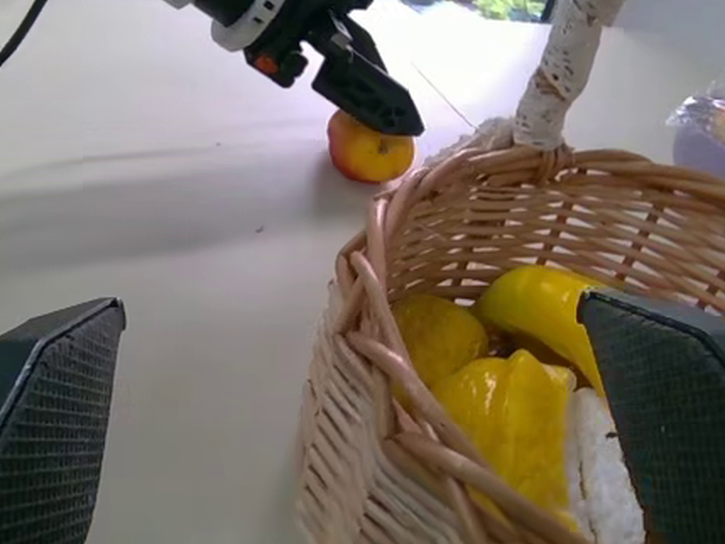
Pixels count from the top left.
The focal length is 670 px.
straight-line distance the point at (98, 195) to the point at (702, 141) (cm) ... 37.5
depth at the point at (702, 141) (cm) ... 45.1
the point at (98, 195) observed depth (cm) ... 34.1
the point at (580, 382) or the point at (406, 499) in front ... point at (406, 499)
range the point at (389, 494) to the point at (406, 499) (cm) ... 0.6
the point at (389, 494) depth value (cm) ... 15.3
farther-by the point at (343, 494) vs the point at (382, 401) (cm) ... 3.2
